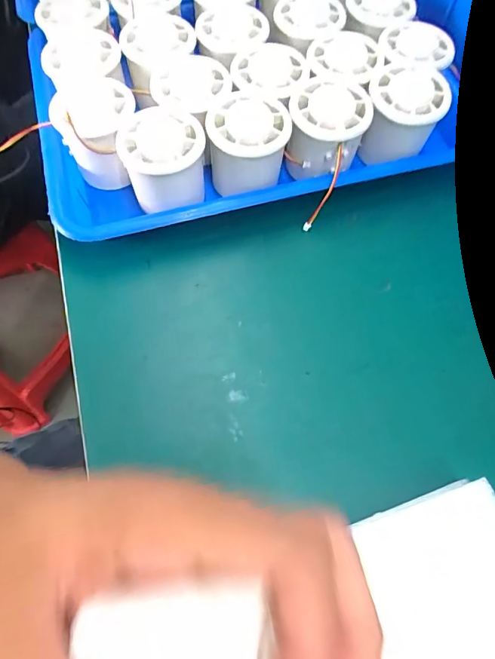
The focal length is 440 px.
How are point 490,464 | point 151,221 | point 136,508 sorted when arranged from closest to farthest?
point 136,508 → point 490,464 → point 151,221

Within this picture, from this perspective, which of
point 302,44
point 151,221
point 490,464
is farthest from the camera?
point 302,44

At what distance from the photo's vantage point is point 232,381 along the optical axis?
0.911 feet

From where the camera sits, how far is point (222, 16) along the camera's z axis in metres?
0.350

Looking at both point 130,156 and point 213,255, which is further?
point 213,255

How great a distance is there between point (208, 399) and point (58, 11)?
1.065ft

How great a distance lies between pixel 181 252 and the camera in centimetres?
32.8

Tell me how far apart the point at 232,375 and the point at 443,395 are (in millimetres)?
138

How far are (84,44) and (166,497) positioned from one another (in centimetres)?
33.7

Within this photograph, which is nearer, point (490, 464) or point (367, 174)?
point (490, 464)

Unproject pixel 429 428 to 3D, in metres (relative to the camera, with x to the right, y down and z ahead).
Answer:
(0.114, 0.062, 0.277)

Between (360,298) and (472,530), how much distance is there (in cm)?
16.0

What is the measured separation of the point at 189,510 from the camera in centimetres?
13.2

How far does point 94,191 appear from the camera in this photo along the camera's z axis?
0.343 m

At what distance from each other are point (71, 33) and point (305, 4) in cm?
18.6

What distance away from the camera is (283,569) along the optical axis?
0.381 ft

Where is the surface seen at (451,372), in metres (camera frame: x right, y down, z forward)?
(0.136, 0.028, 0.295)

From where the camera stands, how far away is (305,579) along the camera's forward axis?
0.377 ft

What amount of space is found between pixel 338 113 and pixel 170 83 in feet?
0.390

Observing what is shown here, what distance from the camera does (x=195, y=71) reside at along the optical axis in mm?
317

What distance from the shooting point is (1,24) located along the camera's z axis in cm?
93.1

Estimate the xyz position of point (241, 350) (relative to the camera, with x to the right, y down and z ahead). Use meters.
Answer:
(-0.004, 0.013, 0.288)

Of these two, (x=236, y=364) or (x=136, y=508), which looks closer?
(x=136, y=508)
